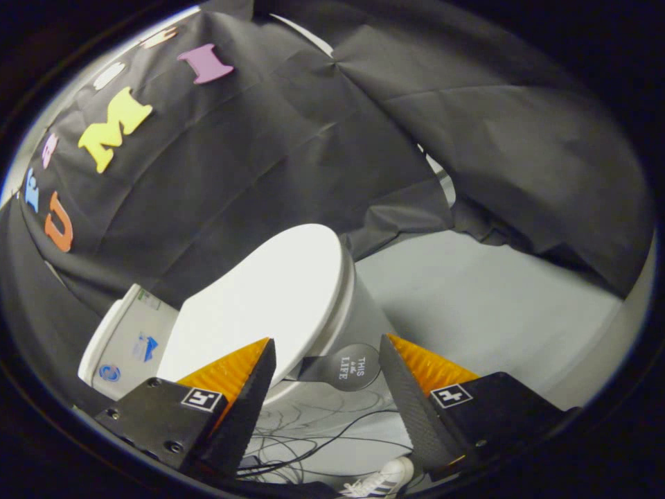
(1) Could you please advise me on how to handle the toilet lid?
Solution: Please lift it gently by its front edge and lower it slowly so it doesn't slam.
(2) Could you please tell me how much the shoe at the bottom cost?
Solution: Sorry, I can't tell its price.
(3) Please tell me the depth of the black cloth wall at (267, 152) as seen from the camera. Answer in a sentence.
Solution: From the viewpoint of this photo, the black cloth wall at (267, 152) is 75.1 centimeters away.
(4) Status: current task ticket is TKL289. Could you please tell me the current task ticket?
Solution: It's TKL289.
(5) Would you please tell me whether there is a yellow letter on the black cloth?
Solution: Yes, there is.
